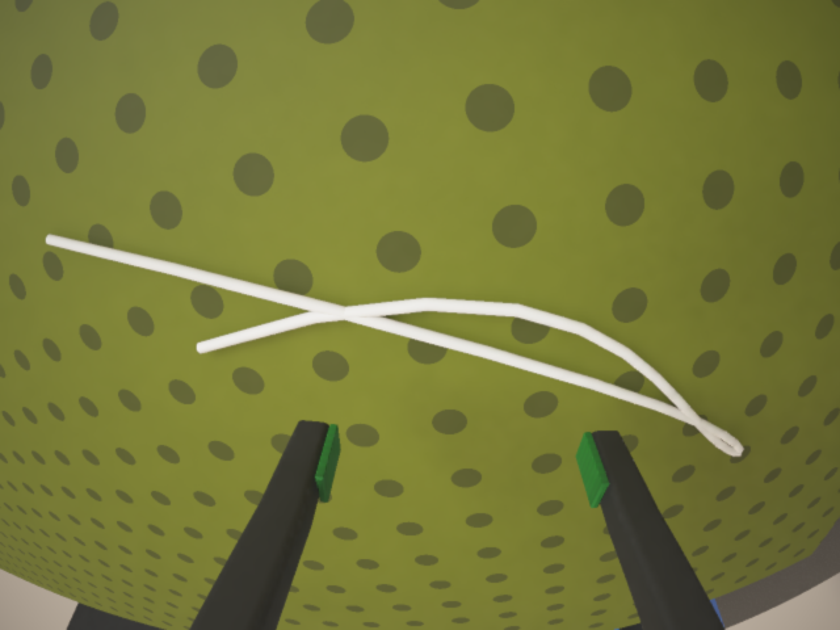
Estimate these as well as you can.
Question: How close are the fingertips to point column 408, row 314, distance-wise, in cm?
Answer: around 4.2 centimetres

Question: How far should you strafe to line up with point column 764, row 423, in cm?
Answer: 14.4 centimetres to the right

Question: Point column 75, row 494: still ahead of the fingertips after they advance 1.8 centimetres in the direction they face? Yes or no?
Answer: yes

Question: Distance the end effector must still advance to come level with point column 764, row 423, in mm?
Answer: around 36 millimetres

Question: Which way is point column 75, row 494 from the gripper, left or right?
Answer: left

